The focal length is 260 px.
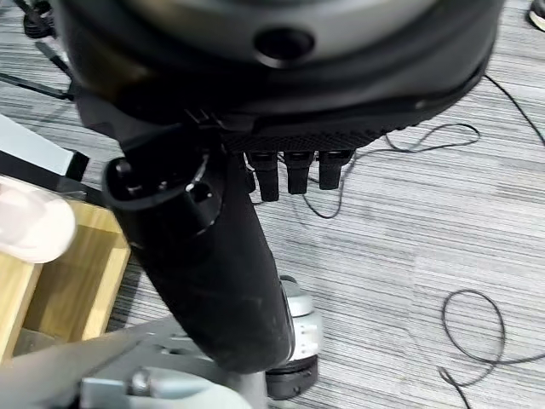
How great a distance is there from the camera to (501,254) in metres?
0.524

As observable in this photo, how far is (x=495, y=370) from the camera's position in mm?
475

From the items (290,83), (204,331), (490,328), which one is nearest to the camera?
(290,83)

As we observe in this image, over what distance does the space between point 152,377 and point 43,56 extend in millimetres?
1098

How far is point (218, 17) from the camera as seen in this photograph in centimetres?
4.0

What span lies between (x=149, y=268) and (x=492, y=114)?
0.801m

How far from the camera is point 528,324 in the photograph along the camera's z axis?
485 millimetres

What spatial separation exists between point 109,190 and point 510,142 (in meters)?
0.789

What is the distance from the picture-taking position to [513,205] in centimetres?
54.5

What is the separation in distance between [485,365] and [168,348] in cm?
60.9

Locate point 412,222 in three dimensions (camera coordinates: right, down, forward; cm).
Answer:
(31.0, 2.4, 56.6)

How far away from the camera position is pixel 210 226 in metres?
0.066

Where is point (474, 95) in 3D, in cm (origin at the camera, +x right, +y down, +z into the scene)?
(49.0, -27.9, 62.0)

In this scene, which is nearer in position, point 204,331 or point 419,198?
point 204,331

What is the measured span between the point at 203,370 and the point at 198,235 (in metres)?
0.087

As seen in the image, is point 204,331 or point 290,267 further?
point 290,267

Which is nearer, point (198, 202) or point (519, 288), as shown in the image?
point (198, 202)

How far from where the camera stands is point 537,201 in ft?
1.768

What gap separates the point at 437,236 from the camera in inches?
21.71

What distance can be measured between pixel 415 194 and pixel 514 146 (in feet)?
0.804

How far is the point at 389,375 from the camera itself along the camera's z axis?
499 mm

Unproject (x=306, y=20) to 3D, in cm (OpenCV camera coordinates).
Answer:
(0.6, -3.0, 4.1)

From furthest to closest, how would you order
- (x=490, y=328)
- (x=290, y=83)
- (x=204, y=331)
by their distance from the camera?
(x=490, y=328) > (x=204, y=331) > (x=290, y=83)
